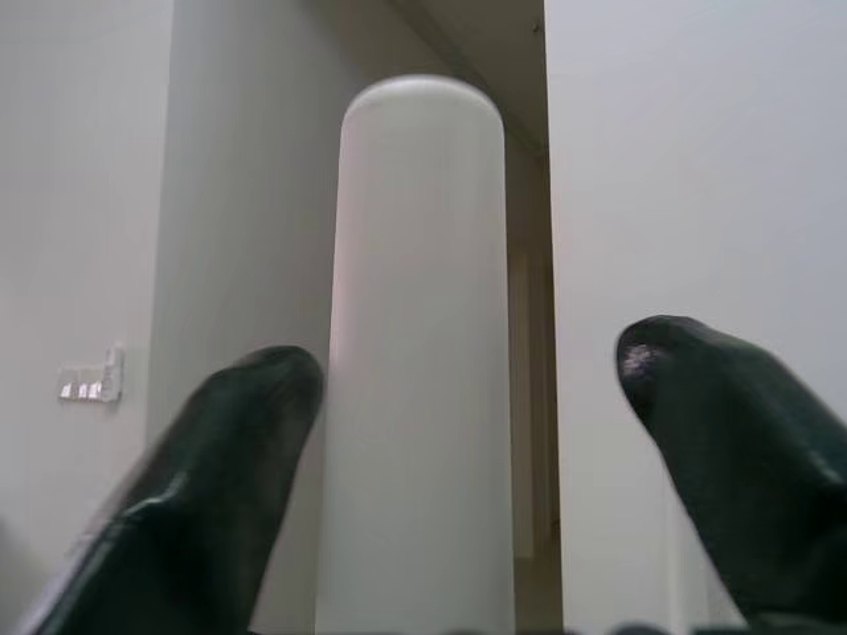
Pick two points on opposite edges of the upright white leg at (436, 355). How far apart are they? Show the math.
Physical size ≈ 3.4 cm
Endpoints: (330, 355), (507, 355)
Size in pixels = 507 - 330 = 177 px
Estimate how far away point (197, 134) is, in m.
0.87
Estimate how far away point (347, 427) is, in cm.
9.7
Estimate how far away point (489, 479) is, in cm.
9.1
